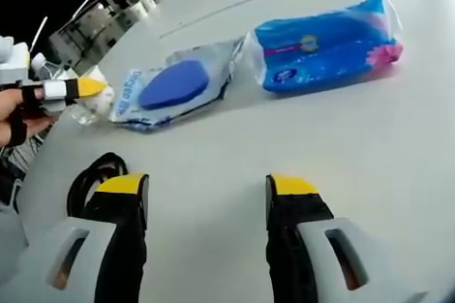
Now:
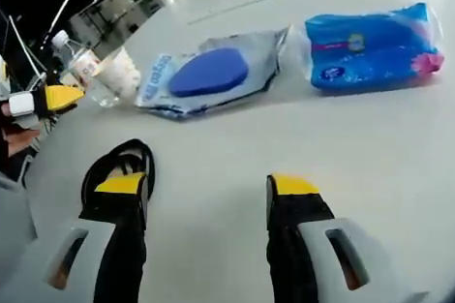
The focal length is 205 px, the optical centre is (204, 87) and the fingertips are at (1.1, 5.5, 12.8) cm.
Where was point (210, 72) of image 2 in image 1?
[175, 84]
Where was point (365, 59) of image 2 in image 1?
[319, 58]
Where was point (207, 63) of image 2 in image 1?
[172, 76]
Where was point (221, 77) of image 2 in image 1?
[184, 89]
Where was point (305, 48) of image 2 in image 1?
[257, 54]
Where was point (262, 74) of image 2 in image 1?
[219, 82]
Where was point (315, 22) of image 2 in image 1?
[264, 28]
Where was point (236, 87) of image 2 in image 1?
[197, 97]
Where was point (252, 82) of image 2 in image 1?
[210, 91]
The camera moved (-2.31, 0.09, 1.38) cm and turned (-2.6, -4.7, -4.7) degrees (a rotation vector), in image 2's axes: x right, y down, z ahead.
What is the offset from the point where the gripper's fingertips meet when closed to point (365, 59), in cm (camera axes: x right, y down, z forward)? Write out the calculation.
Match in image 1: (319, 58)
Lens distortion: too large to triangulate
Depth ≈ 13.5 cm
Right of the camera ≈ 13.9 cm
Down from the camera ≈ -2.4 cm
From the fingertips = (right, down, depth) - fingertips = (13.9, -2.4, 13.5) - (1.1, 5.5, 12.8) = (12.8, -7.9, 0.7) cm
Between the fingers? no
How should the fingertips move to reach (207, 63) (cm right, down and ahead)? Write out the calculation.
Match in image 1: (172, 76)
Lens distortion: small
Corrected for the turn = (172, 76) rotated by (2.6, 4.7, 4.7) degrees = (190, 65)
Shift in x = 190 - 207 = -17 px
Pixels from centre = 190 - 204 = -14 px
Depth = (focal length × move right - pixels from centre × move ahead) / shift = (205 × (-2.31) - (-14) × 1.38) / (-17) = (-473.55 - (-19.32)) / (-17) = -454.23 / (-17) = 26.7 cm
Right of the camera = (x - centre x) × depth / focal length = (207 - 204) × 26.7 / 205 = 0.4 cm
Down from the camera = (y - centre y) × depth / focal length = (63 - 87) × 26.7 / 205 = -3.1 cm
From the fingertips = (right, down, depth) - fingertips = (0.4, -3.1, 26.7) - (1.1, 5.5, 12.8) = (-0.7, -8.6, 13.9) cm
Between the fingers? no
